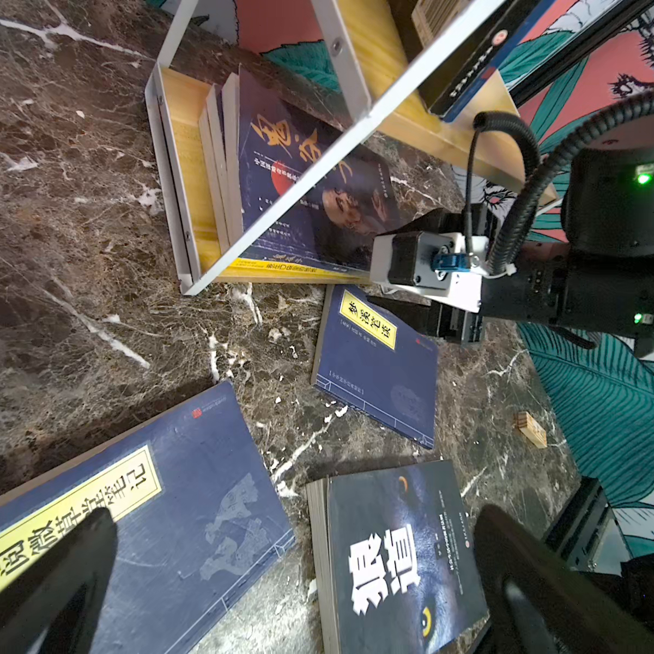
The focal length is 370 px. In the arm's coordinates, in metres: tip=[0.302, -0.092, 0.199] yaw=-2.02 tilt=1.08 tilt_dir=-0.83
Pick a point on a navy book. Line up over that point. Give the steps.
Navy book: pixel (374, 359)
Going straight down, the gripper lands at: (113, 530)
Gap right in the image ≈ 0.244 m
Gap up in the image ≈ 0.160 m
Image right, in the arm's axes = (cos(yaw), sin(yaw)) = (cos(-2.02), sin(-2.02)) = (-0.434, -0.901)
Image up, in the arm's axes = (-sin(yaw), cos(yaw)) = (0.901, -0.434)
Move = gap right × image right + gap up × image up = 0.244 × (-0.434, -0.901) + 0.160 × (0.901, -0.434) = (0.038, -0.289) m
New position = tip + move = (0.302, -0.092) + (0.038, -0.289) = (0.340, -0.381) m
Length of the move = √(0.038² + (-0.289)²) = 0.291 m
Lined up already (within 0.02 m)? 0.291 ≥ 0.02, so no
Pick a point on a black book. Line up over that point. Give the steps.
Black book: pixel (399, 584)
Going straight down, the gripper lands at: (113, 530)
Gap right in the image ≈ 0.246 m
Gap up in the image ≈ -0.040 m
Image right, in the arm's axes = (cos(yaw), sin(yaw)) = (cos(-2.02), sin(-2.02)) = (-0.434, -0.901)
Image up, in the arm's axes = (-sin(yaw), cos(yaw)) = (0.901, -0.434)
Move = gap right × image right + gap up × image up = 0.246 × (-0.434, -0.901) + (-0.040) × (0.901, -0.434) = (-0.143, -0.204) m
New position = tip + move = (0.302, -0.092) + (-0.143, -0.204) = (0.159, -0.296) m
Length of the move = √((-0.143)² + (-0.204)²) = 0.249 m
Lined up already (within 0.02 m)? 0.249 ≥ 0.02, so no
